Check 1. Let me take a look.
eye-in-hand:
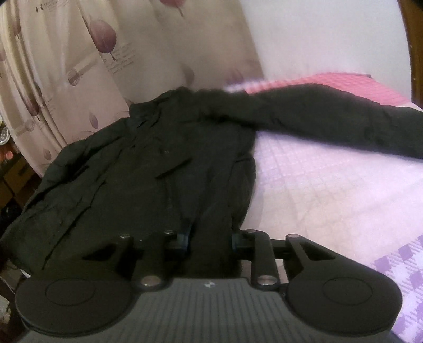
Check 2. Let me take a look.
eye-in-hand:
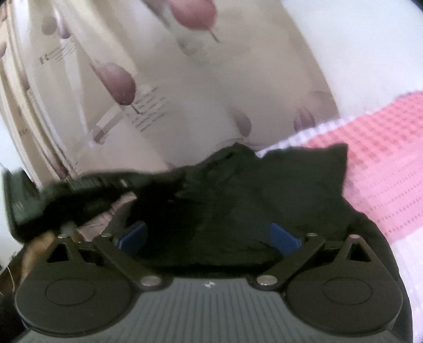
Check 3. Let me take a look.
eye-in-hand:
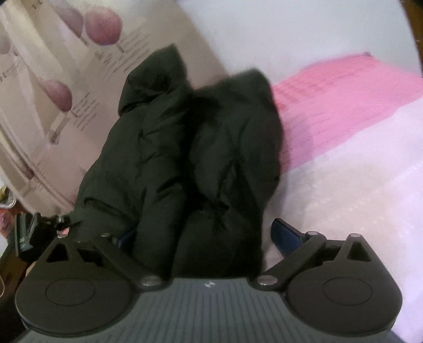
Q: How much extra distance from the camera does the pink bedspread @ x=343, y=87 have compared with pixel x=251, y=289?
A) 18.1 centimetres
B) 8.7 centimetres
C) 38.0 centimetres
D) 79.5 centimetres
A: A
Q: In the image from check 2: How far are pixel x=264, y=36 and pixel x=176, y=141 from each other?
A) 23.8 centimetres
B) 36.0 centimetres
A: B
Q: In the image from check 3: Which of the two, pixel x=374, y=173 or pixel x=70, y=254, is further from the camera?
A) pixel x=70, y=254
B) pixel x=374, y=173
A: B
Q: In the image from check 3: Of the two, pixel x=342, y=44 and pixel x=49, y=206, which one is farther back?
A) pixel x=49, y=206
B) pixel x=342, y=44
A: A
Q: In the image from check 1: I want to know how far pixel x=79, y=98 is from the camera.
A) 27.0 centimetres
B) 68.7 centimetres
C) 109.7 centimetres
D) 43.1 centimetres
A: B
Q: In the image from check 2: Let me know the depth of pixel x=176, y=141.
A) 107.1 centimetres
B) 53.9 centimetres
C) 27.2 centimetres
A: B
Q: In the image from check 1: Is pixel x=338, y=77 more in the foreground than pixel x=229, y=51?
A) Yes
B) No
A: A
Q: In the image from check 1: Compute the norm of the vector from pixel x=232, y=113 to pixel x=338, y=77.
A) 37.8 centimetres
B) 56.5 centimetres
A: A
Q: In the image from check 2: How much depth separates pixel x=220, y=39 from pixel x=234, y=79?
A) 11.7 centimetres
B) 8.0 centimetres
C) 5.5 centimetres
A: C
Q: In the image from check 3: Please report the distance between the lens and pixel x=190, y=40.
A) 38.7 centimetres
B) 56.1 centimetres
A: A
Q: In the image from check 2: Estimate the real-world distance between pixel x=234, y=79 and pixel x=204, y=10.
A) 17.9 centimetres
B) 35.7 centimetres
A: A
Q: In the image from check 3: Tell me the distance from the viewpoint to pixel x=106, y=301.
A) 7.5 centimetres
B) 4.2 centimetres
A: B
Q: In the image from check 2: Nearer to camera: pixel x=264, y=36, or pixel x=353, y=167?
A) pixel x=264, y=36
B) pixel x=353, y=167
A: B
